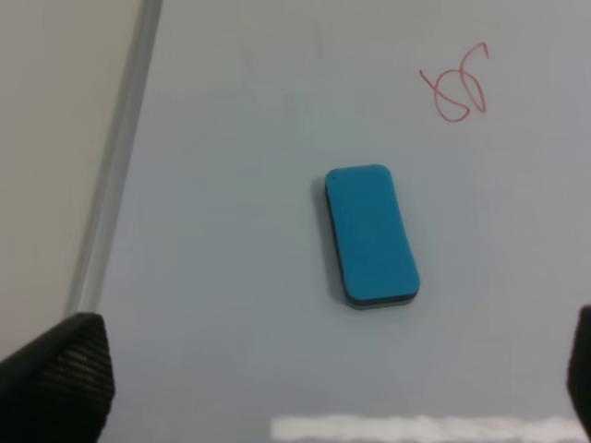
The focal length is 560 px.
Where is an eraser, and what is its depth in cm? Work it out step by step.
Pixel: (369, 235)
Endpoints: (358, 166), (385, 305)
Apparent size = sqrt((385 - 358)**2 + (305 - 166)**2) = 142 px
Physical size ~ 10.5 cm
Distance from the camera = focal length * physical size / apparent size = 560 * 10.5 / 142 = 41.4 cm
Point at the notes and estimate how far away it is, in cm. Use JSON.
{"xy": [457, 85], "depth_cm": 46.0}
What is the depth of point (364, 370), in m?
0.350
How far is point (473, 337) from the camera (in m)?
0.366
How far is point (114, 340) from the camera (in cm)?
35.9
